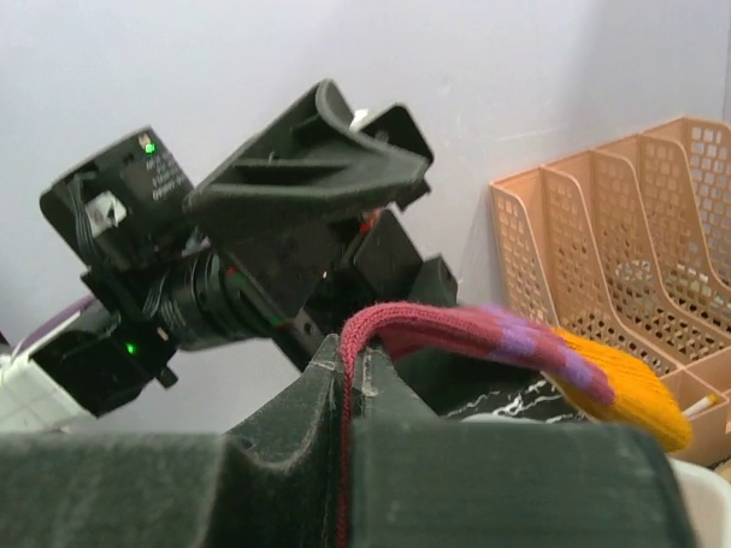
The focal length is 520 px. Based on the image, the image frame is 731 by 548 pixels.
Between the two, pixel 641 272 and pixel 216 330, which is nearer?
pixel 216 330

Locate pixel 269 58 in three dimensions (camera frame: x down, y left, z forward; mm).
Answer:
(-239, 106, 585)

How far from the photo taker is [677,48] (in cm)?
70.5

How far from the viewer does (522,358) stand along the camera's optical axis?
0.152 meters

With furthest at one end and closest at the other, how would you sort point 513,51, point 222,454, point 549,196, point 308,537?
point 549,196, point 513,51, point 308,537, point 222,454

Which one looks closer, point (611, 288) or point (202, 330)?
point (202, 330)

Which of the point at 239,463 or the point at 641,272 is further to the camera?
the point at 641,272

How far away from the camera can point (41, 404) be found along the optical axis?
13.22 inches

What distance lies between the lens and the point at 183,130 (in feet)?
1.939

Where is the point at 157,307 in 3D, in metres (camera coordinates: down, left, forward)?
(0.018, 0.109, 0.277)

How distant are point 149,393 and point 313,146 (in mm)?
592

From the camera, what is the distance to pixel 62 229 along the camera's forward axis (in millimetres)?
270

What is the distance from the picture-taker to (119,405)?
1.015 ft

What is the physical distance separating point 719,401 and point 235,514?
635mm

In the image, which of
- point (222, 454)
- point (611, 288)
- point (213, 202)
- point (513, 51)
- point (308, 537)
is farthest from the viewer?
point (611, 288)

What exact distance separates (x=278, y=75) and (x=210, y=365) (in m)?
0.379

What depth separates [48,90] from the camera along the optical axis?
0.544m

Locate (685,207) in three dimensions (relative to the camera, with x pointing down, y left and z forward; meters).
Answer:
(-0.091, -0.441, 0.703)

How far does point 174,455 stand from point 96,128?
62.5 centimetres

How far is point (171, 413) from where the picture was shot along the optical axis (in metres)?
0.717

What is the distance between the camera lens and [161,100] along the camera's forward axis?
0.574m

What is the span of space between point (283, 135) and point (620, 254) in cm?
67.4

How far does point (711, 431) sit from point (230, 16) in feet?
2.203
